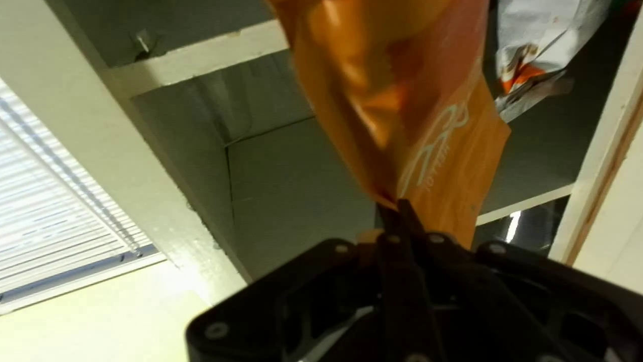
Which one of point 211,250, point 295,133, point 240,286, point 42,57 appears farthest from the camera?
point 295,133

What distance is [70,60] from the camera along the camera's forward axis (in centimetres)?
21.6

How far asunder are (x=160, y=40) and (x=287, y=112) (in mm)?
373

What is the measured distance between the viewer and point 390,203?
0.158 metres

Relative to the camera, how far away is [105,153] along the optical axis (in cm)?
24.7

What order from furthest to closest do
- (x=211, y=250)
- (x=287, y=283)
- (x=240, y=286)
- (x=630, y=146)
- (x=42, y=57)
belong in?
(x=630, y=146) > (x=240, y=286) > (x=211, y=250) > (x=42, y=57) > (x=287, y=283)

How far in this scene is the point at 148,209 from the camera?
0.930ft

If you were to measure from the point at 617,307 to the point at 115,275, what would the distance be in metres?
0.748

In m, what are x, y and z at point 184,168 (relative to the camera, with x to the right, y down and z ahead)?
(-0.116, -0.010, 0.314)

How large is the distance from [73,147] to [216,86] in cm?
33.0

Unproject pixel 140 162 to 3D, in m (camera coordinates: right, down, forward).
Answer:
(-0.125, -0.013, 0.256)

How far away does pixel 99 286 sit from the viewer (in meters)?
0.677

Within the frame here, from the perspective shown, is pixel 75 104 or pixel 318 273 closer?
pixel 318 273

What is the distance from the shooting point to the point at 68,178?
56.3 cm

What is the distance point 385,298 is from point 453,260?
0.032m

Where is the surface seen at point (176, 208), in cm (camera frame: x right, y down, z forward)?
(-11.2, 2.1, 28.7)

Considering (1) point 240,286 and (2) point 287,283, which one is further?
(1) point 240,286

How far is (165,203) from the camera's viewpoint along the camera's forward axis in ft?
0.930

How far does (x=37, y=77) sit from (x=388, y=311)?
9.42 inches

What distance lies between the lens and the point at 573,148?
47.6 cm

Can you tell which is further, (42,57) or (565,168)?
(565,168)

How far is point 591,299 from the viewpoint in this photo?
96mm

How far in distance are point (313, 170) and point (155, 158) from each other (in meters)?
0.305
